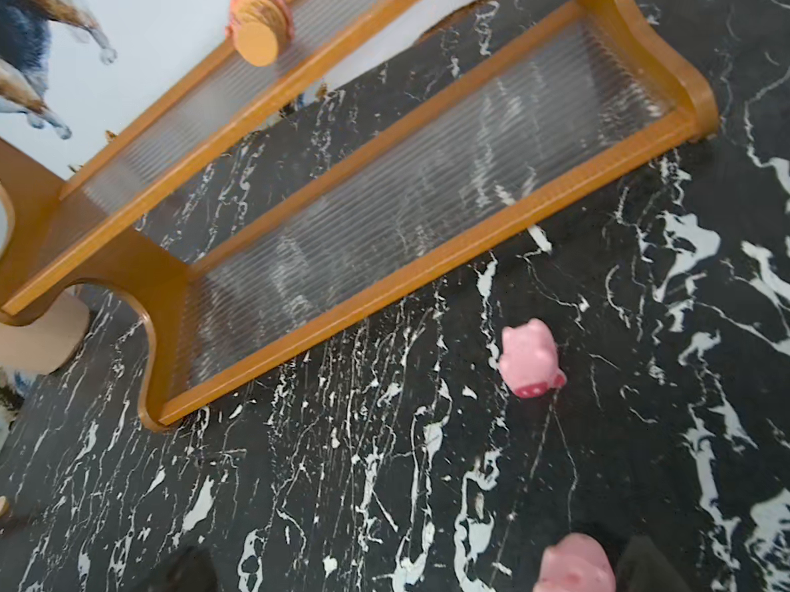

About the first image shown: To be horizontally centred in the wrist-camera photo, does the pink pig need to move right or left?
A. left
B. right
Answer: A
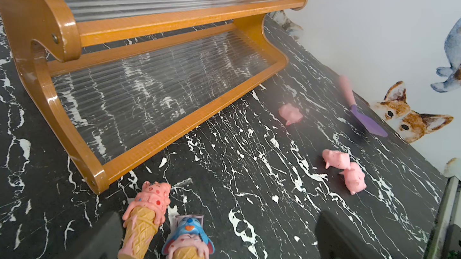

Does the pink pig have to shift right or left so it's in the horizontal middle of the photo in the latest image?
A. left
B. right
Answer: A
